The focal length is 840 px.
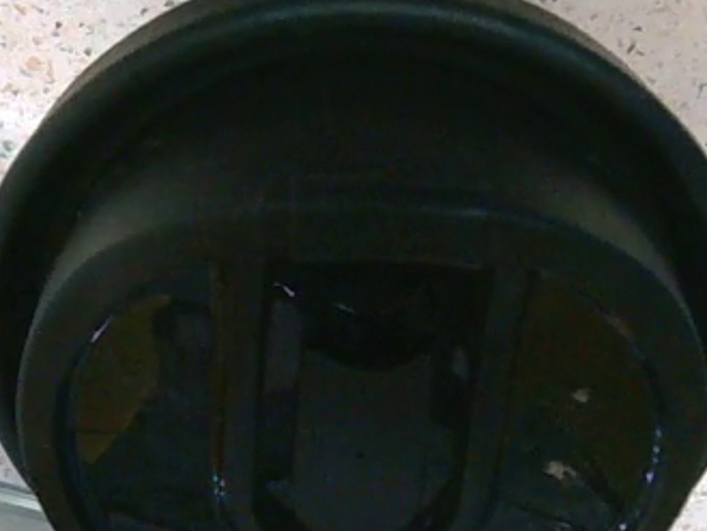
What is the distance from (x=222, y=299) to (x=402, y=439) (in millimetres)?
24

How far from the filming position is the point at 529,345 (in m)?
0.08

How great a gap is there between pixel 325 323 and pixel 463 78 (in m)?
0.03

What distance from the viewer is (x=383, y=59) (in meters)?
0.08

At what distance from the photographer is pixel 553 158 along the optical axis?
0.08 meters

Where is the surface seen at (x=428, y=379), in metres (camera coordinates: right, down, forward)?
(0.007, 0.011, 0.079)

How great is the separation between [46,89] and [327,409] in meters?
0.14

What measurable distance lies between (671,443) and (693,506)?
0.19 meters

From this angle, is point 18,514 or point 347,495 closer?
point 347,495

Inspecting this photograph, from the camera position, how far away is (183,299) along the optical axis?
74 mm

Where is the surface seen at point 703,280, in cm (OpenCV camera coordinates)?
(3.6, 0.2, 8.9)

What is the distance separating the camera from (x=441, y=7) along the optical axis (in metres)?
0.08

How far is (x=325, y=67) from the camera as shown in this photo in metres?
0.08

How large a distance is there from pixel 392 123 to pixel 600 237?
0.02 metres

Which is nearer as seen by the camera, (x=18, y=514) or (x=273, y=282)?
(x=273, y=282)

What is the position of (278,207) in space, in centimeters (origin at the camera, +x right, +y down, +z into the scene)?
(-0.6, -0.5, 6.8)

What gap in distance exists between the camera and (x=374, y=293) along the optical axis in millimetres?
74

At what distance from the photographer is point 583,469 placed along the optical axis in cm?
8.6

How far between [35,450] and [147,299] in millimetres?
22

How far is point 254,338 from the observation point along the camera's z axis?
7.6 cm
